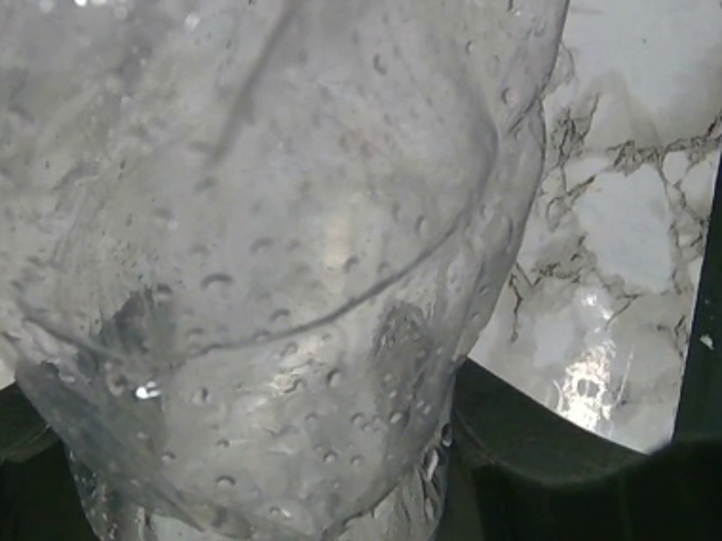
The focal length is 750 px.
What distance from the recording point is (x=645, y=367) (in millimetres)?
279

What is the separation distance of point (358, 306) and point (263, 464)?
16 millimetres

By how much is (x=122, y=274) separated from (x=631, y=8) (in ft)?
1.161

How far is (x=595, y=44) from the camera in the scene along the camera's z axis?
0.346 metres

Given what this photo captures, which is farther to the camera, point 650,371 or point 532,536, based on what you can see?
point 650,371

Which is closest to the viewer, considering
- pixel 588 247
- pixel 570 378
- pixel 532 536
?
pixel 532 536

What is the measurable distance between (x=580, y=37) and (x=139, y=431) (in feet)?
1.090

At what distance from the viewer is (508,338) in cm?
28.1

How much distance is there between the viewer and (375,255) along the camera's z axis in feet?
0.211

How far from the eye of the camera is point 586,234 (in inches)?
11.88

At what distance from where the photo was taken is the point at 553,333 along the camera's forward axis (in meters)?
0.283

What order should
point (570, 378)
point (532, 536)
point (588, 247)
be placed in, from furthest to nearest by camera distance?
point (588, 247) → point (570, 378) → point (532, 536)

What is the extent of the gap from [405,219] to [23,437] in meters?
0.048

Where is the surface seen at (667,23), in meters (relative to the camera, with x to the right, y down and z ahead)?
(0.145, -0.117, 0.354)

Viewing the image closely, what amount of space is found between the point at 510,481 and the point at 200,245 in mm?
32

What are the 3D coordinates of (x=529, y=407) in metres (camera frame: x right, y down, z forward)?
(0.020, 0.016, 0.093)

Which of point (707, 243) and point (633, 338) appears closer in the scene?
point (633, 338)

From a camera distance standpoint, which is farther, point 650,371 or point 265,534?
point 650,371

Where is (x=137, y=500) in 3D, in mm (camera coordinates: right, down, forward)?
(-20, 21, 67)

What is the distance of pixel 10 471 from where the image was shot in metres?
0.067

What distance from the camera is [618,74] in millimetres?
339

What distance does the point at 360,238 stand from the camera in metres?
0.064
